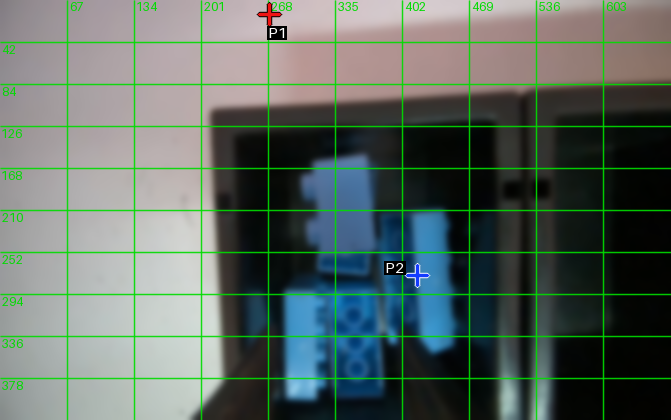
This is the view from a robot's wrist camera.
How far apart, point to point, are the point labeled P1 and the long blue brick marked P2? approx. 19.2 cm
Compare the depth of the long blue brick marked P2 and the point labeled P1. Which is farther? the point labeled P1
